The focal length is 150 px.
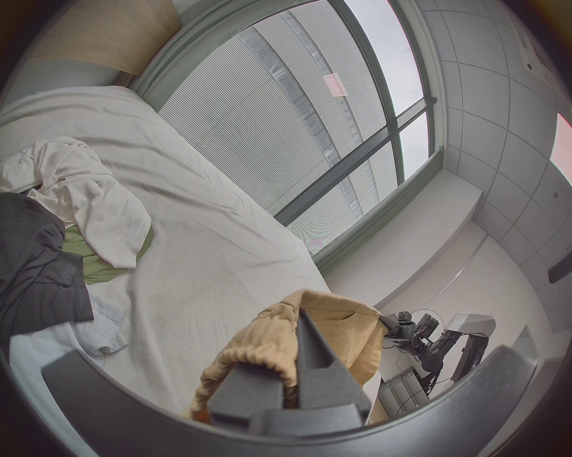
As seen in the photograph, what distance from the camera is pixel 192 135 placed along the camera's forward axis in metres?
0.842

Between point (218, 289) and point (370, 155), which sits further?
point (370, 155)

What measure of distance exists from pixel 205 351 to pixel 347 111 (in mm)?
1693

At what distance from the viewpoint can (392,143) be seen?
141.4cm

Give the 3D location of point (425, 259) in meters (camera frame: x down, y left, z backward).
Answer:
(0.394, -1.767, -1.509)

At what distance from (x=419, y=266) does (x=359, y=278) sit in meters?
0.799

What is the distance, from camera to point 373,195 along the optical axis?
1741mm

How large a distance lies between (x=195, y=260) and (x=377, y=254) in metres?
2.146

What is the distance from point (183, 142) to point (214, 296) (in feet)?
2.756

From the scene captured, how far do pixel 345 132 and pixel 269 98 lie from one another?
0.754 meters

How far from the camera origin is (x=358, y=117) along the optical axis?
46.17 inches

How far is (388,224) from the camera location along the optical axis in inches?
77.43

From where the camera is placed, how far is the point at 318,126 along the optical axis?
1.123 m

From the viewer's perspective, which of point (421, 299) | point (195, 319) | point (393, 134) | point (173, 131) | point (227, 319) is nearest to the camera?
point (195, 319)

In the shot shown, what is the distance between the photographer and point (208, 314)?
0.264 metres

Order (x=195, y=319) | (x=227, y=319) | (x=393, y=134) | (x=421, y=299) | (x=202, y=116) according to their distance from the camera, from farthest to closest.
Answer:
(x=421, y=299)
(x=393, y=134)
(x=202, y=116)
(x=227, y=319)
(x=195, y=319)

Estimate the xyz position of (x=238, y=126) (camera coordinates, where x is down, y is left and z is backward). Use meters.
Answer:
(-0.711, 0.329, -0.933)

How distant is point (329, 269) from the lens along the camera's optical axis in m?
2.111

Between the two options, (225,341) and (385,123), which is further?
(385,123)

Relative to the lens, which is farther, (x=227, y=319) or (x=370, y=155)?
(x=370, y=155)

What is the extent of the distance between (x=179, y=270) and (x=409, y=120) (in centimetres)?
226.0

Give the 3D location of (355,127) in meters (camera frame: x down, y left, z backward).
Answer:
(-0.961, -0.663, -1.232)

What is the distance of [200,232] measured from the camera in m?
0.404
